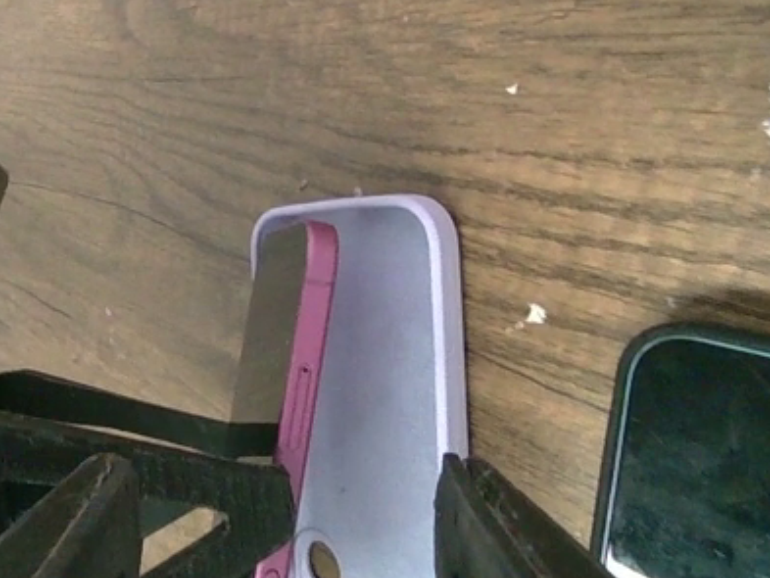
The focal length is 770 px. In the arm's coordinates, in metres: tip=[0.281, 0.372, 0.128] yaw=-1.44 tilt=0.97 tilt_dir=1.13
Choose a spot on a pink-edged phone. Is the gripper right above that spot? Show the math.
Pink-edged phone: pixel (298, 257)
Where the gripper would land: (655, 402)
Error right in the picture ≈ -0.064 m
Error up in the picture ≈ 0.030 m
Picture right, in the arm's axes = (cos(yaw), sin(yaw)) = (cos(-1.44), sin(-1.44)) = (0.130, -0.991)
Picture up, in the arm's axes = (-sin(yaw), cos(yaw)) = (0.991, 0.130)
Move = error right × picture right + error up × picture up = -0.064 × (0.130, -0.991) + 0.030 × (0.991, 0.130) = (0.021, 0.067) m
Target = tip + move = (0.281, 0.372) + (0.021, 0.067) = (0.302, 0.439) m
Length of the move = √(0.021² + 0.067²) = 0.070 m
Lined up (within 0.02 m)? 0.070 ≥ 0.02, so no
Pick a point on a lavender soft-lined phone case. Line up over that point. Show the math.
Lavender soft-lined phone case: pixel (388, 418)
Where the gripper would land: (655, 402)
Error right in the picture ≈ -0.084 m
Error up in the picture ≈ -0.019 m
Picture right, in the arm's axes = (cos(yaw), sin(yaw)) = (cos(-1.44), sin(-1.44)) = (0.130, -0.991)
Picture up, in the arm's axes = (-sin(yaw), cos(yaw)) = (0.991, 0.130)
Move = error right × picture right + error up × picture up = -0.084 × (0.130, -0.991) + (-0.019) × (0.991, 0.130) = (-0.030, 0.081) m
Target = tip + move = (0.281, 0.372) + (-0.030, 0.081) = (0.251, 0.453) m
Length of the move = √((-0.030)² + 0.081²) = 0.086 m
Lined up already (within 0.02 m)? 0.086 ≥ 0.02, so no
